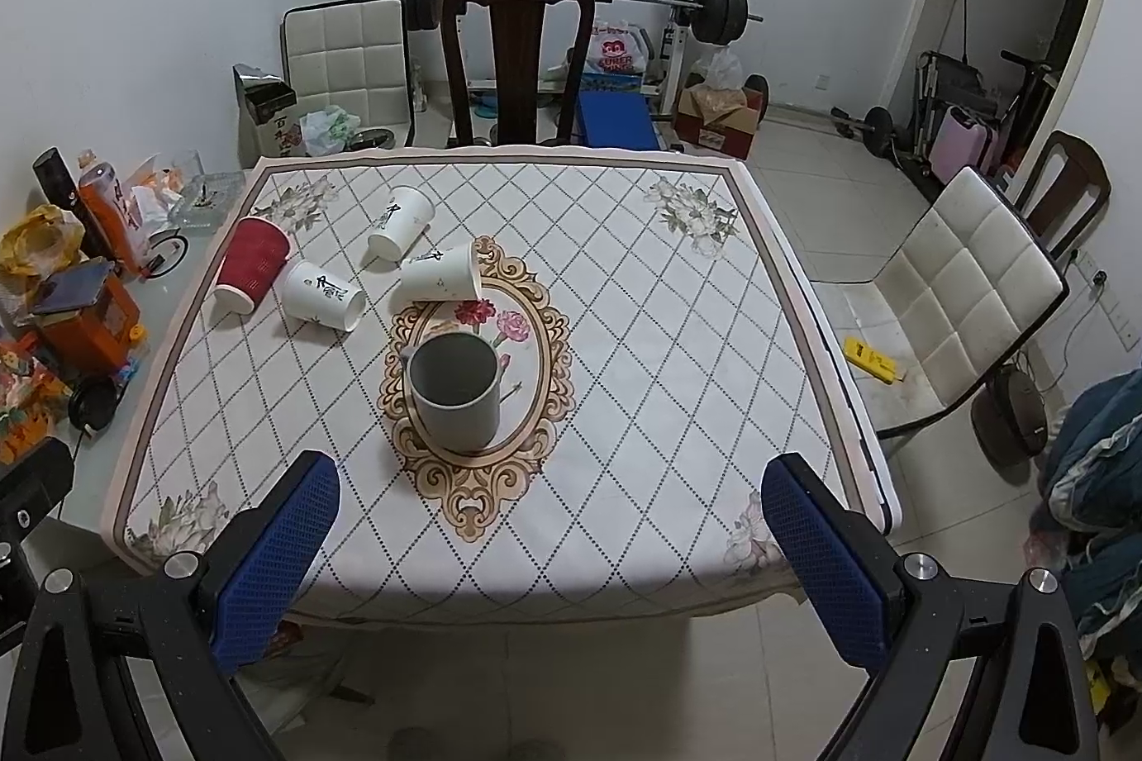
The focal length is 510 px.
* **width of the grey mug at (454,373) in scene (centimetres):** 8.3
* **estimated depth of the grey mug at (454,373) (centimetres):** 47.7
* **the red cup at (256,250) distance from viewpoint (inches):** 22.9
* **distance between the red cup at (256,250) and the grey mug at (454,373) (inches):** 13.3
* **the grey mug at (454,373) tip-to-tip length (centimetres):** 11.9
